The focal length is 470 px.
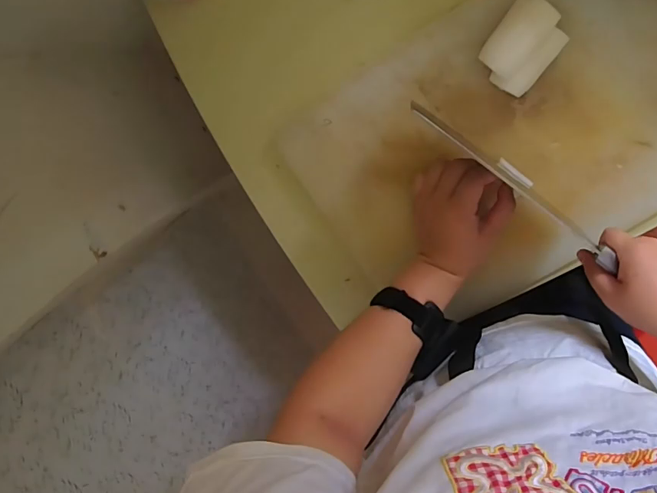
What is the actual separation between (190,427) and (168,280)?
0.260 meters

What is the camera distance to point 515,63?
0.387 metres

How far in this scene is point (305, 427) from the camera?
36.0 centimetres

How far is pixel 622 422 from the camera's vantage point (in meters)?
0.258

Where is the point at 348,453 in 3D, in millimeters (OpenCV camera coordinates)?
(9, 170, 365)

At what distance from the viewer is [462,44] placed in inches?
16.89

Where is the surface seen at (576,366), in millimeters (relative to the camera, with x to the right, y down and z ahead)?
(193, 99, 329)

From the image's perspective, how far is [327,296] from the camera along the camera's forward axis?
1.931ft

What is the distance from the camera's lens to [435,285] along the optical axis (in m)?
0.446

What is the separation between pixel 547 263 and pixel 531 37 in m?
0.264

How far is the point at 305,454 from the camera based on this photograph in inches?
12.66

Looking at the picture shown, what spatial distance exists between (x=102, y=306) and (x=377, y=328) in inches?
18.16

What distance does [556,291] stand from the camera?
51.0 cm

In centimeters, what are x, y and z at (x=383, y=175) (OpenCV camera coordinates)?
(5.7, -7.5, 49.0)

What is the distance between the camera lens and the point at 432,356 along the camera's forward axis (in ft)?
1.531
